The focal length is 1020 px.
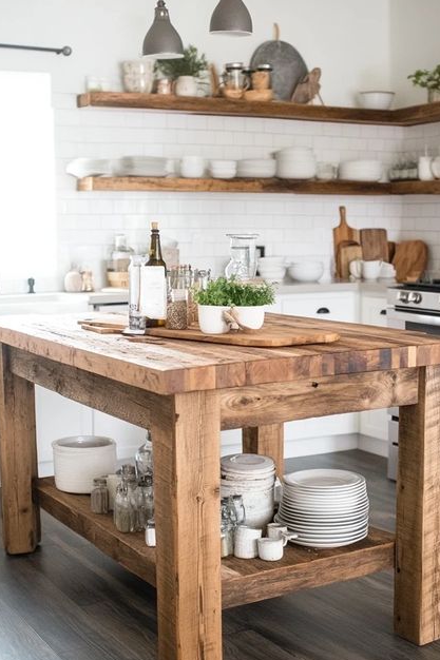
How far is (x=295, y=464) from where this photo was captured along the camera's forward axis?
20.2ft

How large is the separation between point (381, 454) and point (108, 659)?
3287 millimetres

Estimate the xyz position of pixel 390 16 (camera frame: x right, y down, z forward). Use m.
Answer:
(1.22, -2.24, 7.20)

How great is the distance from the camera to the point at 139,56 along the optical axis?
627 cm

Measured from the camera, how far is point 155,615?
3.74 m

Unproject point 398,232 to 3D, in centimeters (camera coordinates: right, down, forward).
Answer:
(130, -71, 736)

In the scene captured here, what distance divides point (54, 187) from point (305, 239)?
5.99 ft

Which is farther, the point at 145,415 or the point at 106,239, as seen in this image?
the point at 106,239

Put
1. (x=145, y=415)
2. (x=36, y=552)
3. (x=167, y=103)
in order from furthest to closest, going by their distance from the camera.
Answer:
(x=167, y=103)
(x=36, y=552)
(x=145, y=415)

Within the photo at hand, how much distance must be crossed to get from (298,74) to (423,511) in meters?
4.21

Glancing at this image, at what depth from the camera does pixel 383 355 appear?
3168mm

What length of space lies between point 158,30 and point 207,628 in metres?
2.64

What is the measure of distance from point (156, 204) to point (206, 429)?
3.73m

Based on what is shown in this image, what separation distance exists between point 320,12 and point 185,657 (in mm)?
5139

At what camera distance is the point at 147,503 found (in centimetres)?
368

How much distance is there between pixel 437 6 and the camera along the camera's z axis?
6777mm

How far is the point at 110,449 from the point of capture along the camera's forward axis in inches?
172

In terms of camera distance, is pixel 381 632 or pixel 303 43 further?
pixel 303 43

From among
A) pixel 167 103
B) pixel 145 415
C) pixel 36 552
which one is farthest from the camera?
pixel 167 103

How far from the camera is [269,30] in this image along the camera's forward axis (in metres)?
6.79

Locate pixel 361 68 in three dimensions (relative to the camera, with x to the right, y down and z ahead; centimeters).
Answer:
(100, -186, 716)

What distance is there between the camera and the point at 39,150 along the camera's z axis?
631 cm

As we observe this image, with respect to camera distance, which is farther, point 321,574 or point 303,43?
point 303,43
